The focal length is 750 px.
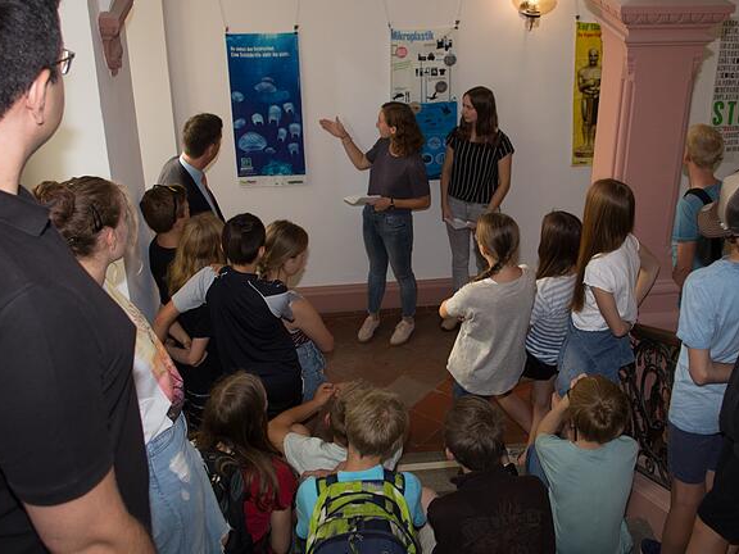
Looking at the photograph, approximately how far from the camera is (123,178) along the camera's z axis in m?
3.60

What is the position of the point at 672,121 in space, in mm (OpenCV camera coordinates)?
(1827, -940, 4435)

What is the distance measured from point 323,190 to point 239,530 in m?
3.91

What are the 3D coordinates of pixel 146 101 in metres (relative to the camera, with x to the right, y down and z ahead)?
(-1.70, -1.34, 5.89)

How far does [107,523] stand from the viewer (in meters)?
1.23

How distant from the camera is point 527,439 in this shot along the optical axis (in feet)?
15.3

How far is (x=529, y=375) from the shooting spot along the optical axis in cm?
417

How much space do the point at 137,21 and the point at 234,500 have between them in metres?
4.14

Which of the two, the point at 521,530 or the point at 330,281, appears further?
the point at 330,281

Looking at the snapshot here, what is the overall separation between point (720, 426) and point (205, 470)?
180 centimetres

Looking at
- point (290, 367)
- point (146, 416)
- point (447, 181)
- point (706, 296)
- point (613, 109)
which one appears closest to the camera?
point (146, 416)

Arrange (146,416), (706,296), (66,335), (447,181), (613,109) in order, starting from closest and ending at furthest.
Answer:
(66,335), (146,416), (706,296), (613,109), (447,181)

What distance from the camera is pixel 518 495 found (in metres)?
2.47

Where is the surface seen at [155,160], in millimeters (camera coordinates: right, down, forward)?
(-1674, -913, 6037)

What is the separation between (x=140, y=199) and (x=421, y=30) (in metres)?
3.05

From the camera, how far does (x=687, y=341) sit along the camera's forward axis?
275 centimetres

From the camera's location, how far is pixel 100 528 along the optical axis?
122 centimetres

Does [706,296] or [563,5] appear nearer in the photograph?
[706,296]

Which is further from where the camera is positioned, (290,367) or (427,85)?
(427,85)

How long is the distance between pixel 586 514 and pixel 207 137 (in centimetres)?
314

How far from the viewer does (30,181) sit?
335cm

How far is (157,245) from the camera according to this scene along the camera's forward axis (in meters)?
3.94

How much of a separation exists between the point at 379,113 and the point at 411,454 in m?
2.80
